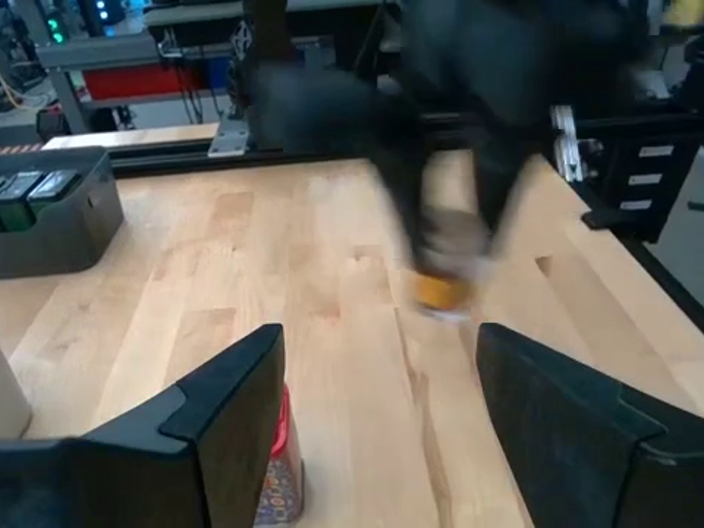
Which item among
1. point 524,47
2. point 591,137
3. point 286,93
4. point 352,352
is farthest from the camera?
point 591,137

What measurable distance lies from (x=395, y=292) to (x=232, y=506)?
0.36 m

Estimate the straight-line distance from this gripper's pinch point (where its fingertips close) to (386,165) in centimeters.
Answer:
12.5

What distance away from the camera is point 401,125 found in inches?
8.30

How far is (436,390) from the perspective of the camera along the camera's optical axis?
343mm

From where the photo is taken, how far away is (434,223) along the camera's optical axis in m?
0.26

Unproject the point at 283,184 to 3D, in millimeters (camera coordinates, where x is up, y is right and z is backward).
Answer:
(102, -88, -607)

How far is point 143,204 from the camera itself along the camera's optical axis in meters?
0.58

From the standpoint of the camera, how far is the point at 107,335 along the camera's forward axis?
15.86 inches

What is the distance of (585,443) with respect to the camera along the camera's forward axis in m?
0.07

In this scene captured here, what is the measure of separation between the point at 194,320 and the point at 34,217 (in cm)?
19.3

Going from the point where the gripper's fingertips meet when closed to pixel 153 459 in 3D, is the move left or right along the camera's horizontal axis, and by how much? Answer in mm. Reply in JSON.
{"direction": "left", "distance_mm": 26}

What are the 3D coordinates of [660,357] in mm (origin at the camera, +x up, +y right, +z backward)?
(-69, 228, -357)

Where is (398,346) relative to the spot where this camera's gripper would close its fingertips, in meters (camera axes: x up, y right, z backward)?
(-0.046, 0.030, -0.269)

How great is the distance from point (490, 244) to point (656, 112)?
59.2cm

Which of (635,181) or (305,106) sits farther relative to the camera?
(635,181)

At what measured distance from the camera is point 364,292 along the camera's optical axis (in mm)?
434

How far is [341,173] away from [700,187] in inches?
94.32

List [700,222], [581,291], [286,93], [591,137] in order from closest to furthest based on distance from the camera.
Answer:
[286,93] < [581,291] < [591,137] < [700,222]

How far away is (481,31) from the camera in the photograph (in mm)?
195

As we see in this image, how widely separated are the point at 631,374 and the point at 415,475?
0.18 meters

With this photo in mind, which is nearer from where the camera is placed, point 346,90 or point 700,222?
point 346,90

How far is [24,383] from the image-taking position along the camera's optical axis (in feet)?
1.19

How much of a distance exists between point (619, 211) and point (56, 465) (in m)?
0.57

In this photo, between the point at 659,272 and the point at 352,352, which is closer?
the point at 352,352

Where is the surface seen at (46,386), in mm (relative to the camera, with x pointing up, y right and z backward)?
(-96, -241, -361)

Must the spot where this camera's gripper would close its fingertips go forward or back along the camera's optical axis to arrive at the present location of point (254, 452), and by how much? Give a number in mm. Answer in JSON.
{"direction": "back", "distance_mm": 28}
